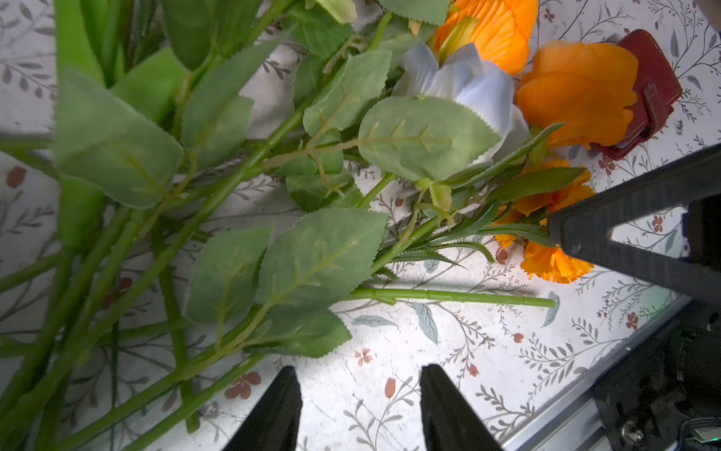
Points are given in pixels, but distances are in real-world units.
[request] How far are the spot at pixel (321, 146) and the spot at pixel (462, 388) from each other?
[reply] Estimated: 169 millimeters.
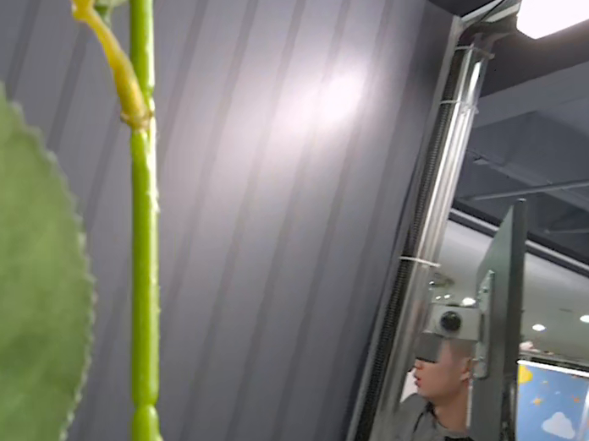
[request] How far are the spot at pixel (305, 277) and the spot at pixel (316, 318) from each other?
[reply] Estimated: 49 millimeters.
